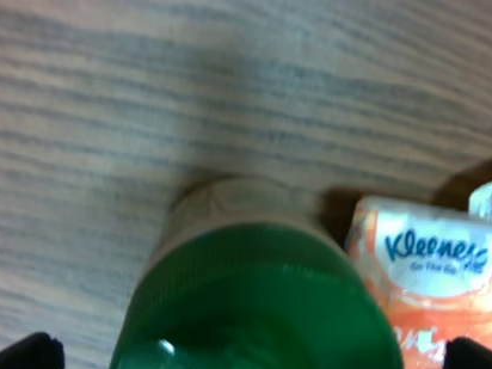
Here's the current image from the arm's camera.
[request] The orange Kleenex pack: nearer than 3 cm to the end effector's fingertips? (yes/no)
[reply] no
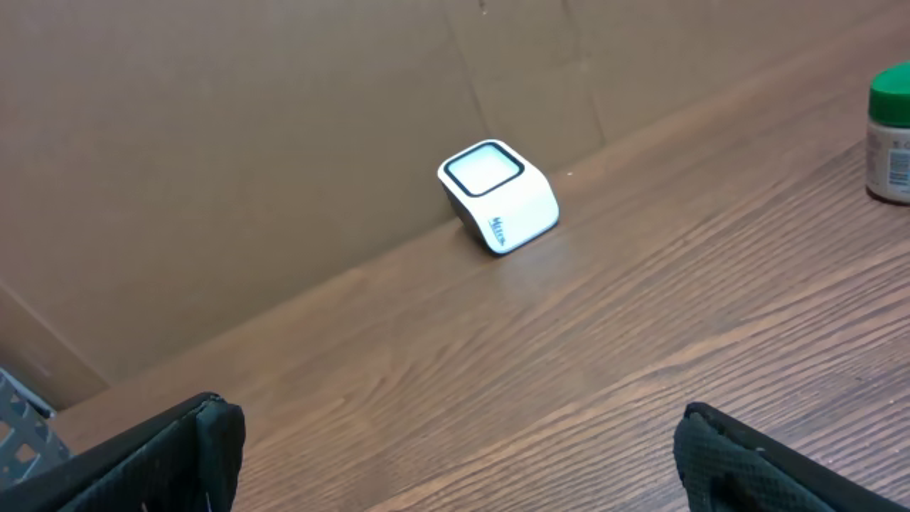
[request] The jar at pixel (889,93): nearer than 90 cm to the end effector's fingertips? (yes/no)
[reply] yes
